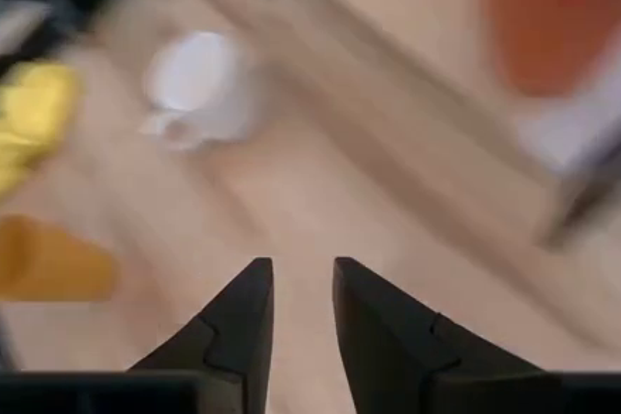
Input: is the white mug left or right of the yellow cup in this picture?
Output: right
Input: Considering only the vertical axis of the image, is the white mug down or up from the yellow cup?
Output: up
